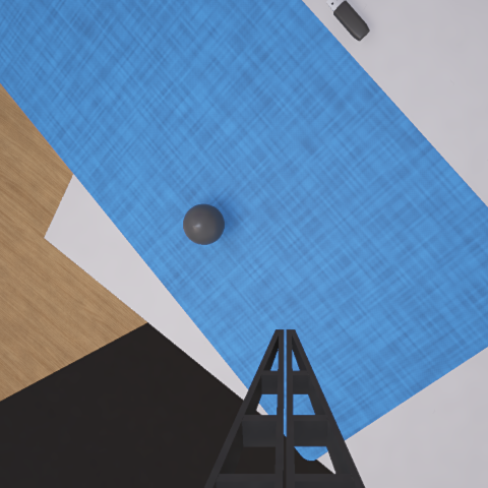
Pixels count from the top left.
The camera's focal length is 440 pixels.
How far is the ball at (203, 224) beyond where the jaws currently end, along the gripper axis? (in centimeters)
27.0 centimeters
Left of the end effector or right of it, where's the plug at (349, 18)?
right
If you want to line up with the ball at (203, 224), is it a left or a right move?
left
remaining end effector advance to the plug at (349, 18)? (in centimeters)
31.7 centimeters
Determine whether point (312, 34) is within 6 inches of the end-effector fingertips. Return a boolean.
false
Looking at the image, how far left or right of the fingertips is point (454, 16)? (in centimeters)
right: 14.7 centimeters
